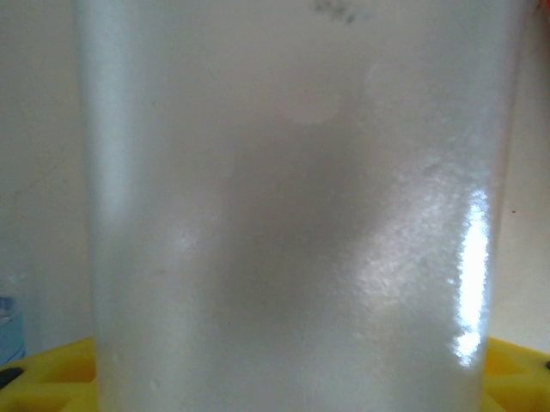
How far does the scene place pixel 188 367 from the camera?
0.172 feet

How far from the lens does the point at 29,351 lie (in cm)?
10.1

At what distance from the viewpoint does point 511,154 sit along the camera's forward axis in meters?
0.090

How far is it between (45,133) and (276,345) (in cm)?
8.5

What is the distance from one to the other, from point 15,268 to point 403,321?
106mm

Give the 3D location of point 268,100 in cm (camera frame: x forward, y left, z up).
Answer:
(4.9, 0.1, 1.5)

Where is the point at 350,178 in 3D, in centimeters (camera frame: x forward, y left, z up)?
(5.0, -1.1, 0.4)

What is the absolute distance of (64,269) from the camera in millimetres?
97

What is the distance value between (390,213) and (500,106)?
0.199ft

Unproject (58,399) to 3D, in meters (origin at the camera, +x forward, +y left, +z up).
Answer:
(0.059, 0.038, -0.034)

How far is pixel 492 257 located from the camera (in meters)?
0.092

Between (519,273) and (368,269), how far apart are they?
2.80 inches

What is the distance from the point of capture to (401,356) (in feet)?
0.171

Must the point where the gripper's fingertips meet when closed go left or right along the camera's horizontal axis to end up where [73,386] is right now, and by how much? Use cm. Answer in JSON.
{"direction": "left", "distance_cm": 3.7}

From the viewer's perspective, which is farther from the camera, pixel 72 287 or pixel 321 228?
pixel 72 287

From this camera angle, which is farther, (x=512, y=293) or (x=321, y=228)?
(x=512, y=293)

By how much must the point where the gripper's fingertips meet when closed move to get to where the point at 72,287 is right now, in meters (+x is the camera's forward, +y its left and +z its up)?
(0.004, 0.061, 0.011)

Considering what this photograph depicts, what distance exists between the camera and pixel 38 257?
0.317 ft

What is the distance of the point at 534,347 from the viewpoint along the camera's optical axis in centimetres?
9.8

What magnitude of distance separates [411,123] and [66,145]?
0.088 m

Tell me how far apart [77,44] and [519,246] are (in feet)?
0.431

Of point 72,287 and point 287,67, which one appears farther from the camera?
point 72,287

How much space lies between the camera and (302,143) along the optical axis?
4.9cm

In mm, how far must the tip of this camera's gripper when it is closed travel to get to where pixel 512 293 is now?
67
